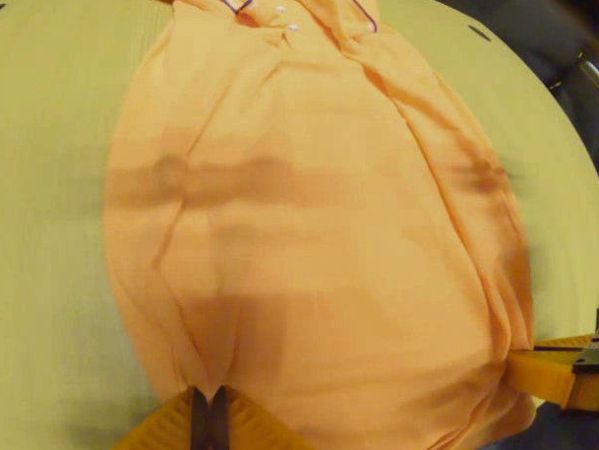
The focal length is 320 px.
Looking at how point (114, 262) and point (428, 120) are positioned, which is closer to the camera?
point (114, 262)

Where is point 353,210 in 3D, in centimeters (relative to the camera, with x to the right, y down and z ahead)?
(3.0, -0.9, 17.0)

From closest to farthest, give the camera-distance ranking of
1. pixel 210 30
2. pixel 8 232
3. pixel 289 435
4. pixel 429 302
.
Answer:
1. pixel 289 435
2. pixel 8 232
3. pixel 429 302
4. pixel 210 30

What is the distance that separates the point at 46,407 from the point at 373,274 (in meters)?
0.185

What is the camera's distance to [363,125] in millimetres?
197

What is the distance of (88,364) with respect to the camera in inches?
4.15

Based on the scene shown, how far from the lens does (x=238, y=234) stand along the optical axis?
146 millimetres

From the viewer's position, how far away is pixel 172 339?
0.399ft

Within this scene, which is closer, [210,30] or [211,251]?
[211,251]

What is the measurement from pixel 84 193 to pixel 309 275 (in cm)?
12.6

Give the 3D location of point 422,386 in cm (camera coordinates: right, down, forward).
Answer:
(8.0, 10.0, 15.2)

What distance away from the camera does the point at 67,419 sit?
0.091 metres

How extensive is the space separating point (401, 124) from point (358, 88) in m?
0.043

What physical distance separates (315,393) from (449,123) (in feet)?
0.733

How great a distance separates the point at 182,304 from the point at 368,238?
102mm

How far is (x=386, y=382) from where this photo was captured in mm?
145

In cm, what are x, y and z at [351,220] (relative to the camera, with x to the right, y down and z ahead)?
(2.8, -0.3, 16.7)

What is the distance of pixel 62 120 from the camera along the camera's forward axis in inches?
5.82

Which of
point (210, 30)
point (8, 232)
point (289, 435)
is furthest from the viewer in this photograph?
point (210, 30)

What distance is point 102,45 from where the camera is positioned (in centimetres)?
18.4

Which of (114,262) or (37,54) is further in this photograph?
(37,54)

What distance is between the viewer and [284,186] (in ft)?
0.534

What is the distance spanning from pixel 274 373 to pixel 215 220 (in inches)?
3.46
